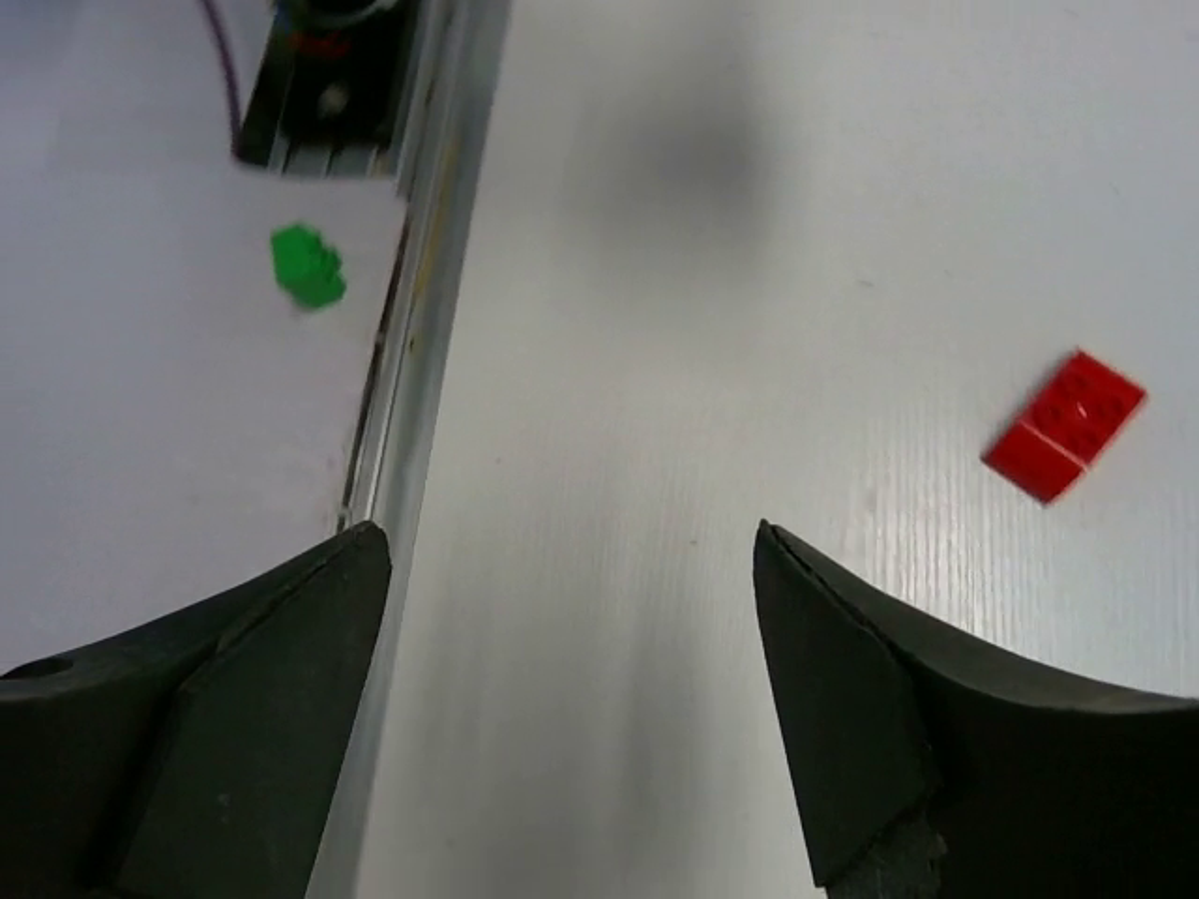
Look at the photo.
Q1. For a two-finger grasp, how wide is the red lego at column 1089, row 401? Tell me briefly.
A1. Around 1.2in across.

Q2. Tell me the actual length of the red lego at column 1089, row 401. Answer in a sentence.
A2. It comes to about 2.3in.

